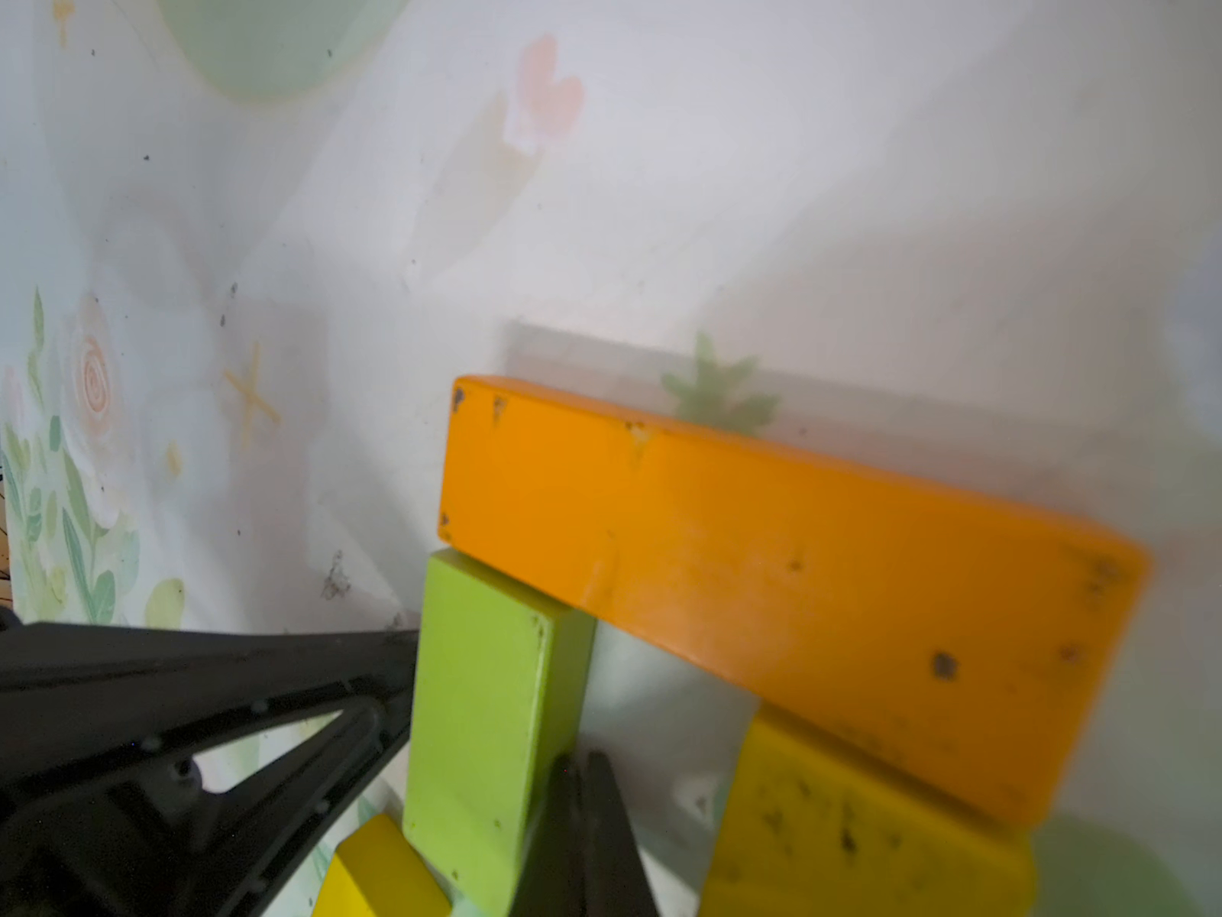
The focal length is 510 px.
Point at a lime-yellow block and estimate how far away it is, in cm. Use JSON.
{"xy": [381, 883], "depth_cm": 12.4}
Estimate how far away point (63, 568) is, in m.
0.297
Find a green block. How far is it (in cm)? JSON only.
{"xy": [503, 641], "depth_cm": 8.6}
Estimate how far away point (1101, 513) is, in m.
0.056
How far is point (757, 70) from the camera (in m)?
0.068
